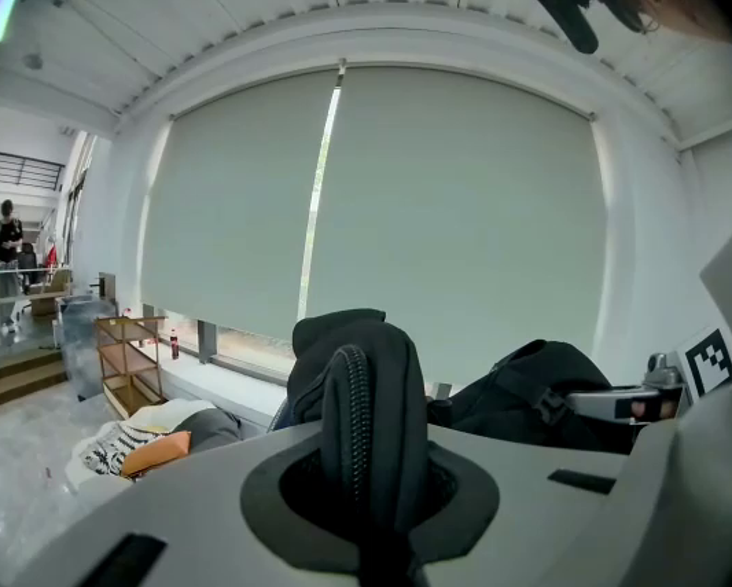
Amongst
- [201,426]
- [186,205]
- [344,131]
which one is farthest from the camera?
[186,205]

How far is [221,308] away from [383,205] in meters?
1.12

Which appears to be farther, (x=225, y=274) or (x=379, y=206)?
(x=225, y=274)

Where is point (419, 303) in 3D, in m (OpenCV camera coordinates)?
(0.260, 0.044, 0.988)

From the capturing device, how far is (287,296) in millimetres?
1070

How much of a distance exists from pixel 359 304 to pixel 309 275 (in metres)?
0.30

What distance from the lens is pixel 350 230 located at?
102.3cm

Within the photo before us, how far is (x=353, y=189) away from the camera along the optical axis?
40.00 inches

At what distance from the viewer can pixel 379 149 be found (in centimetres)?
99.4

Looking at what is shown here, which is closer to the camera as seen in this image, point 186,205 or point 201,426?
point 201,426

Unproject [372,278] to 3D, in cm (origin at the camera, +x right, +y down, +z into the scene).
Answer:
(3.4, -7.5, 101.4)

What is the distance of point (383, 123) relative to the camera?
0.99 meters

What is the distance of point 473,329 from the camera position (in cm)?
95.8

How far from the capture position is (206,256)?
1.14m

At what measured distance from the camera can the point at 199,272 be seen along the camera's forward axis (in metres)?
1.15

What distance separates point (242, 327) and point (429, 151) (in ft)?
4.69

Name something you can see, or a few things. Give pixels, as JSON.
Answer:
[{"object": "wooden shelf", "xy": [131, 364]}]

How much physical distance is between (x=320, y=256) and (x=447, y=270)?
2.063 feet
